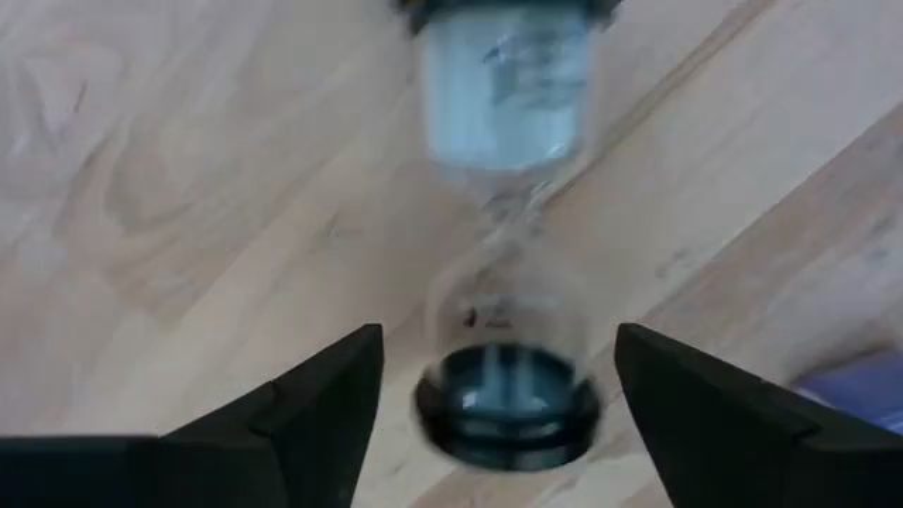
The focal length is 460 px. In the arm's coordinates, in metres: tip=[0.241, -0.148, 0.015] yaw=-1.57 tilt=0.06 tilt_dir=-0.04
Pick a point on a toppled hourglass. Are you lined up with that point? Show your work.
Toppled hourglass: pixel (507, 240)
Where the gripper would land: (497, 338)
Offset right in the image ≈ 0.003 m
Offset up in the image ≈ 0.020 m
Image right, in the arm's axes = (cos(yaw), sin(yaw)) = (cos(-1.57), sin(-1.57)) = (0.001, -1.000)
Image up, in the arm's axes = (-sin(yaw), cos(yaw)) = (1.000, 0.001)
Move = offset right × image right + offset up × image up = 0.003 × (0.001, -1.000) + 0.020 × (1.000, 0.001) = (0.020, -0.003) m
Goal = tip + move = (0.241, -0.148) + (0.020, -0.003) = (0.261, -0.151) m
Distance to move = √(0.020² + (-0.003)²) = 0.02022 m
Lined up (within 0.02 m)? 0.02022 ≥ 0.02, so no
